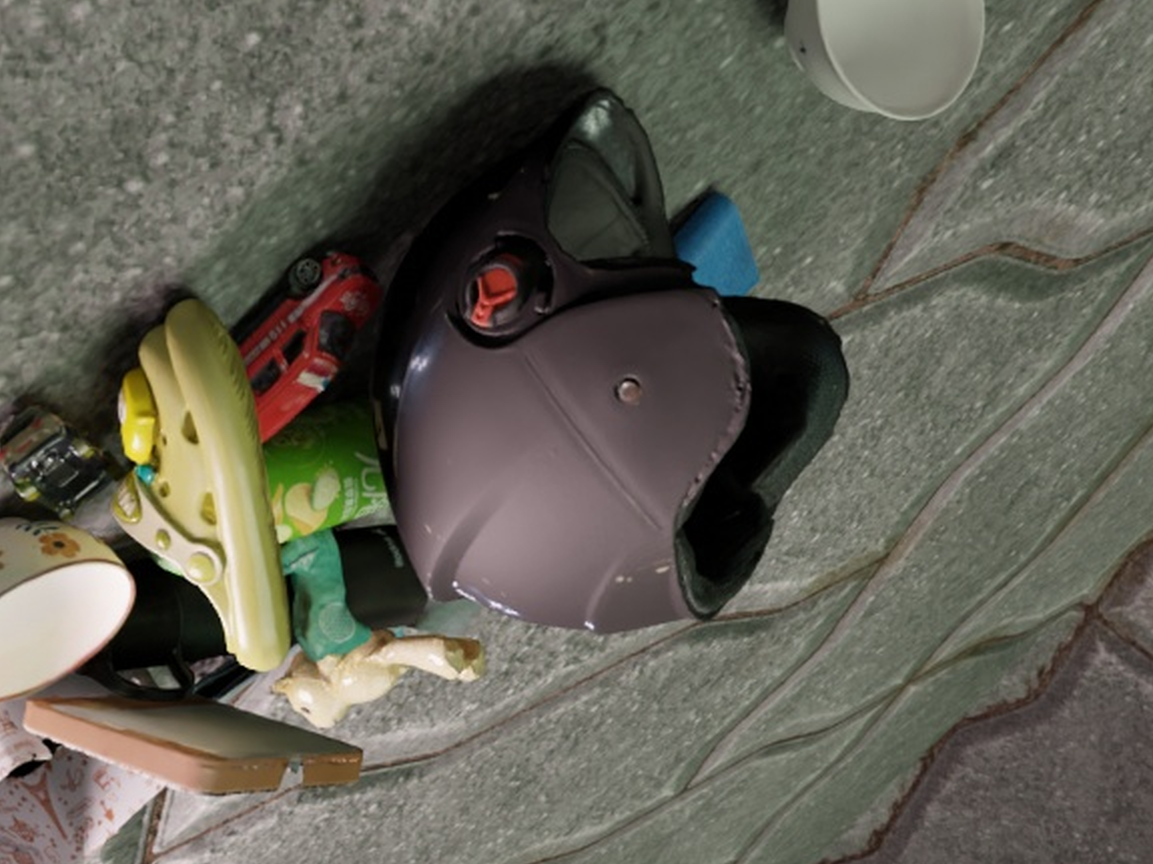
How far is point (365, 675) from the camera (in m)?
1.25
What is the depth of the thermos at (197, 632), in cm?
110.8
